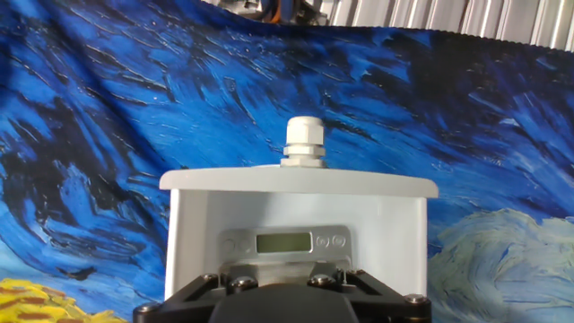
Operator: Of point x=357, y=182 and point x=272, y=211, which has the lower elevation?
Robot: point x=272, y=211
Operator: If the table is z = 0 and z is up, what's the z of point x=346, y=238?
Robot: approximately 115 mm
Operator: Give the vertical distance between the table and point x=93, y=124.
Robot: approximately 18 mm
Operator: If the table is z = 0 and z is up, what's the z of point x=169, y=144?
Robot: approximately 0 mm
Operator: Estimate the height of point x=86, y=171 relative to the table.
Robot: approximately 0 mm
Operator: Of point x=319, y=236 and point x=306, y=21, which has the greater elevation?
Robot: point x=319, y=236
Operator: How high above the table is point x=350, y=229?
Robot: approximately 111 mm
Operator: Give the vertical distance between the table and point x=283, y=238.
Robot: approximately 115 mm
